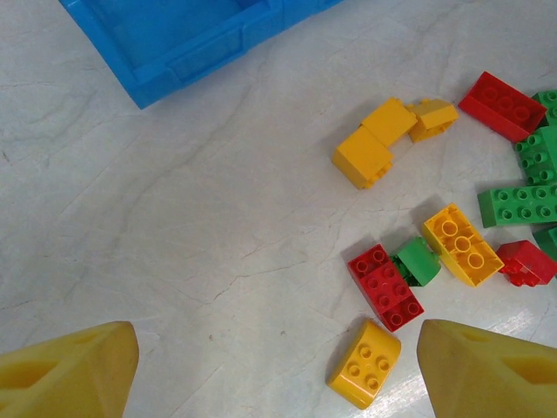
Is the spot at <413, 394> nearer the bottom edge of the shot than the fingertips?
yes

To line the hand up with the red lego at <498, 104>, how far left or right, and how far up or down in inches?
7.9 in right, 1.0 in up

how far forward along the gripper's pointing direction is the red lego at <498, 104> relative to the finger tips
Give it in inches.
approximately 9.6 in

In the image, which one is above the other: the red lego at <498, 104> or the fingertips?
the red lego at <498, 104>

